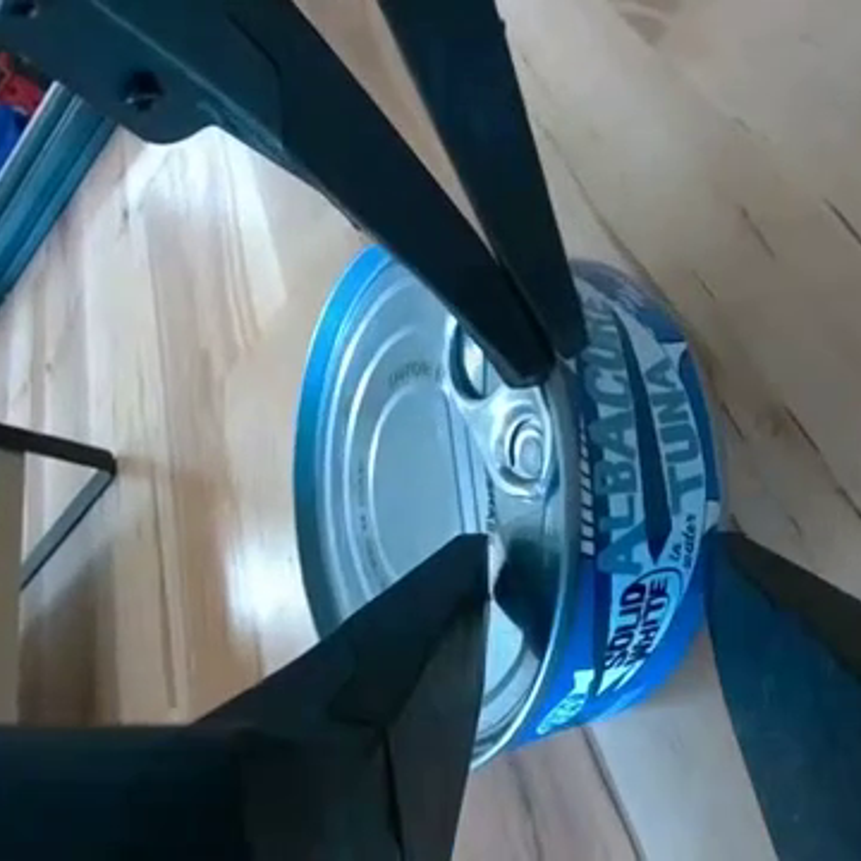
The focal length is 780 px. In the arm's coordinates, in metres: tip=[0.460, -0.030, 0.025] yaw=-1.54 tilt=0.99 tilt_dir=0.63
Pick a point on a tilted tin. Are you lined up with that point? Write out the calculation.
Tilted tin: pixel (508, 515)
Spot straight below the gripper: (607, 572)
Offset right in the image ≈ -0.009 m
Offset up in the image ≈ 0.007 m
Image right, in the arm's axes = (cos(yaw), sin(yaw)) = (cos(-1.54), sin(-1.54)) = (0.031, -1.000)
Image up, in the arm's axes = (-sin(yaw), cos(yaw)) = (1.000, 0.031)
Move = offset right * image right + offset up * image up = -0.009 * (0.031, -1.000) + 0.007 * (1.000, 0.031) = (0.007, 0.009) m
New position = tip + move = (0.460, -0.030) + (0.007, 0.009) = (0.467, -0.021) m
Distance to move = sqrt(0.007^2 + 0.009^2) = 0.011 m
Lined up (within 0.02 m)? 0.011 < 0.02, so yes
